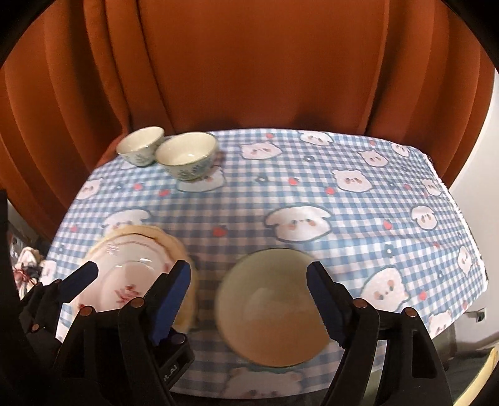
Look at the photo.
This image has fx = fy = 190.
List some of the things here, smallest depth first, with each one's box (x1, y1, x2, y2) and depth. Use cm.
- beige round plate: [215, 248, 329, 367]; 19.6 cm
- white floral plate: [71, 226, 197, 332]; 23.2 cm
- beige round plate: [71, 225, 198, 333]; 23.4 cm
- blue checkered tablecloth: [47, 129, 487, 397]; 32.4 cm
- small floral bowl: [156, 132, 218, 181]; 38.3 cm
- small floral bowl: [116, 126, 165, 166]; 42.4 cm

